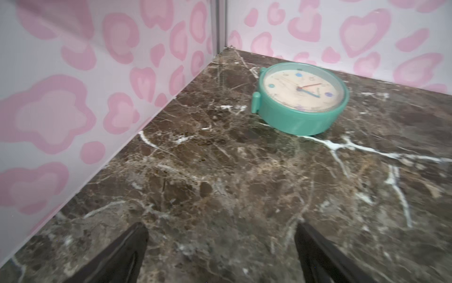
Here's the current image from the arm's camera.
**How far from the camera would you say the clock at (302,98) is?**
About 217 millimetres.

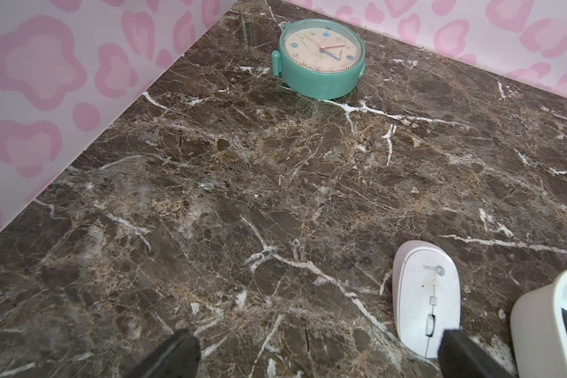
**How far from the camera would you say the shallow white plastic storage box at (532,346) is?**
About 210 millimetres.

